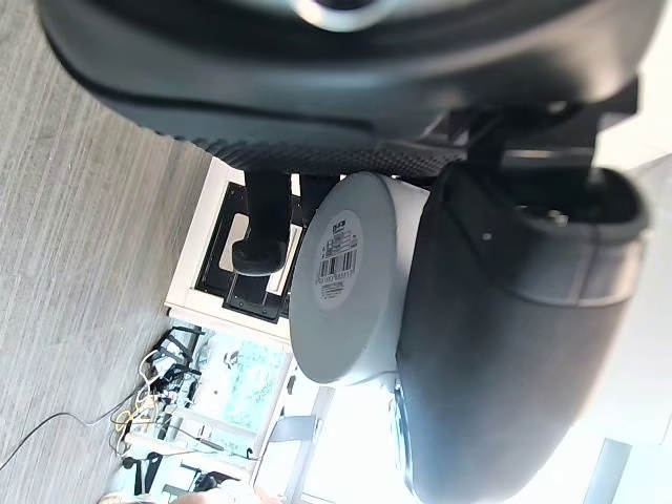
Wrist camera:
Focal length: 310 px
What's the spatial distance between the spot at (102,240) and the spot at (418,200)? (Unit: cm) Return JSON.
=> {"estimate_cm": 130.8}
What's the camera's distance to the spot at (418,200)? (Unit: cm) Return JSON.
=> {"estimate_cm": 8.0}
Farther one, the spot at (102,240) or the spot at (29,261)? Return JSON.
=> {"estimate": "spot at (102,240)"}
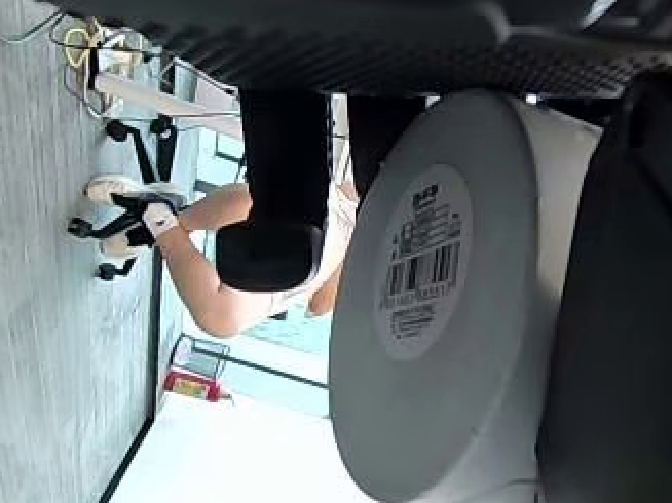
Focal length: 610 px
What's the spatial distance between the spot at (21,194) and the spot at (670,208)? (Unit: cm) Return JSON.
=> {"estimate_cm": 183.1}
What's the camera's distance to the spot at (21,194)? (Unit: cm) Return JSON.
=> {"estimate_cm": 169.1}
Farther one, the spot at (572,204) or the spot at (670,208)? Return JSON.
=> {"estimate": "spot at (572,204)"}
